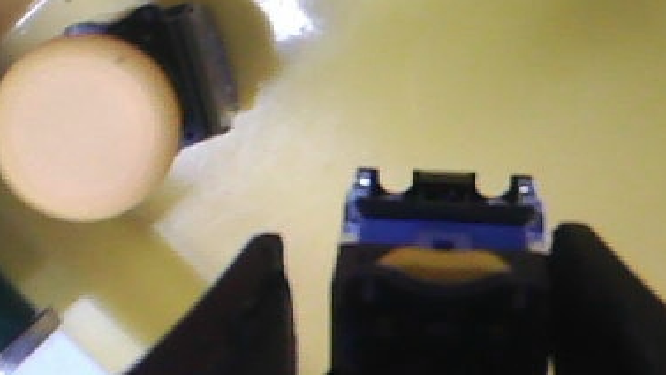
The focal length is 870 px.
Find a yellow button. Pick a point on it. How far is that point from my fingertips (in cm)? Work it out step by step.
Where the fingertips would meet: at (435, 299), depth: about 11.7 cm
Yellow button: at (83, 121), depth: about 18.1 cm
Ahead = object depth - fingertip depth = 18.1 - 11.7 = 6.4 cm
Right of the fingertips: about -7.1 cm
Down from the fingertips: about -1.9 cm
Distance = sqrt(ahead^2 + right^2 + down^2) = sqrt(6.4^2 + (-7.1)^2 + (-1.9)^2) = 9.7 cm
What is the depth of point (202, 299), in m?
0.10
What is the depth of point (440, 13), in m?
0.26
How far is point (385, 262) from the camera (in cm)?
10.5
